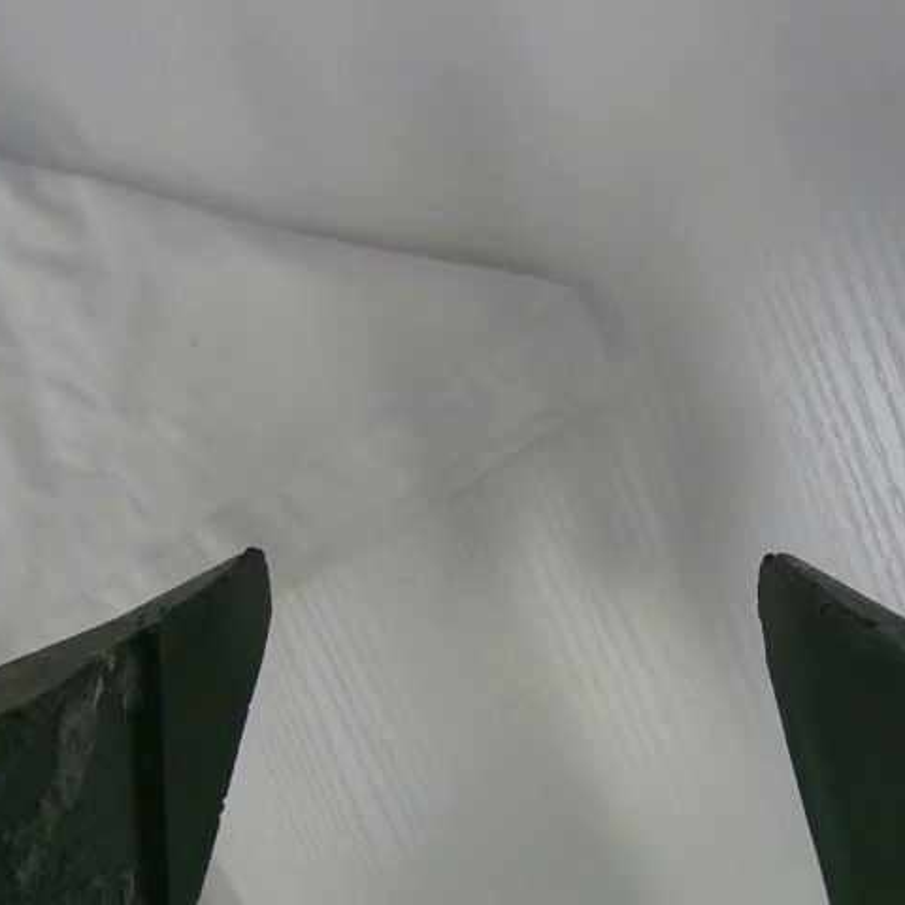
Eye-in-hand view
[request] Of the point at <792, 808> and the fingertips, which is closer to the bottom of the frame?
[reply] the point at <792, 808>
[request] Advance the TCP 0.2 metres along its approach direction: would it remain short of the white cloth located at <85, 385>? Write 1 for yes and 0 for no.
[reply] 0
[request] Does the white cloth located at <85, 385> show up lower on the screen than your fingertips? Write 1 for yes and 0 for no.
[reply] 0
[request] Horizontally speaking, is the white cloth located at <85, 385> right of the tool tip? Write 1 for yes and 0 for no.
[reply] 0
